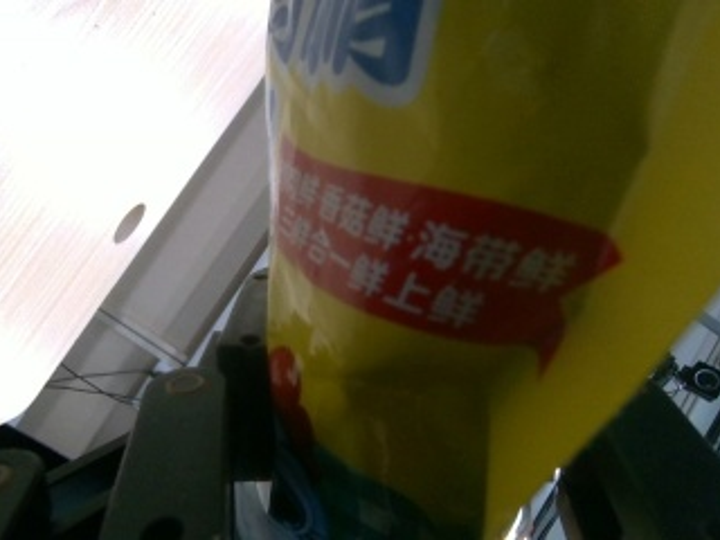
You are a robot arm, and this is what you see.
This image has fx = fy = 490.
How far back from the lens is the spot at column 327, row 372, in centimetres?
roughly 6.1 centimetres

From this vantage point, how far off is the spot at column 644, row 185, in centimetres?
roughly 4.7 centimetres

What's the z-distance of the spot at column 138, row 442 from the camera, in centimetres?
roughly 6.1 centimetres

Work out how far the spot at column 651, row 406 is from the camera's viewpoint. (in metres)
roughly 0.071 metres

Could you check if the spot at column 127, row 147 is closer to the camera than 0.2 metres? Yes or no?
no

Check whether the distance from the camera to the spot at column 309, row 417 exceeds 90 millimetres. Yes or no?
no

